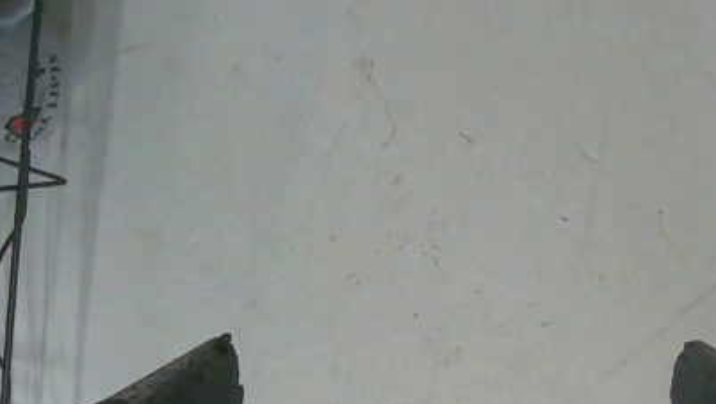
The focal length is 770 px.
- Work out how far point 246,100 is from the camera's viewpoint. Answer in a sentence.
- In camera coordinates, point 246,100 has a depth of 37.7 centimeters.
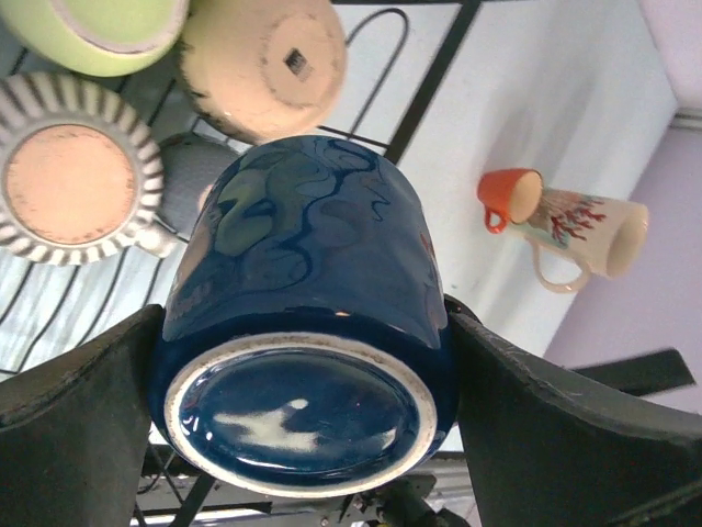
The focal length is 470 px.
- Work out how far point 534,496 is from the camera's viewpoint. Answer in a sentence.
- In camera coordinates, point 534,496 has a depth of 9.0 centimeters.
